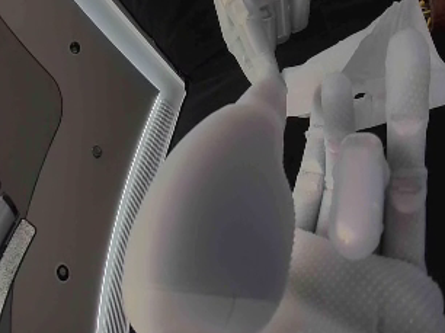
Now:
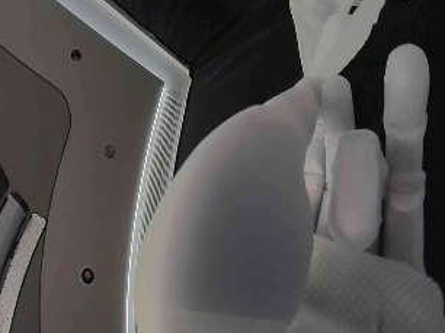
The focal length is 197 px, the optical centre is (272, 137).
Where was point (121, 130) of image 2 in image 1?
[111, 132]
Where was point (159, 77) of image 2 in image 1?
[154, 85]
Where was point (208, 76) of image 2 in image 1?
[203, 92]
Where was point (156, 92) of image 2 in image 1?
[150, 99]
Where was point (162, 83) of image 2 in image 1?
[157, 91]
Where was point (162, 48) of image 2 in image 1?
[160, 57]
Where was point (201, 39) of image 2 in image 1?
[200, 56]
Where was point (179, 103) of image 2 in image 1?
[172, 113]
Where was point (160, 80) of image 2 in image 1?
[155, 88]
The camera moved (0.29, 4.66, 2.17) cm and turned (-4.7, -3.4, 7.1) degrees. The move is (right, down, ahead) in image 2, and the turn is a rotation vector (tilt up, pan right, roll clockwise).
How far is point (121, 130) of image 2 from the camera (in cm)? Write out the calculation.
Match in image 1: (111, 132)
Lens distortion: too large to triangulate
Estimated depth ≈ 100.8 cm
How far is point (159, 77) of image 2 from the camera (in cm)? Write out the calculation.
Match in image 1: (154, 85)
Lens distortion: too large to triangulate
Estimated depth ≈ 128.1 cm
